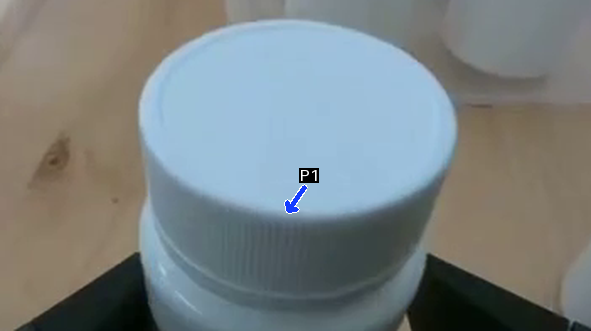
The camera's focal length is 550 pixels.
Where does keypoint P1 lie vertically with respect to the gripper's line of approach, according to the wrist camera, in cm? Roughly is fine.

3 cm up

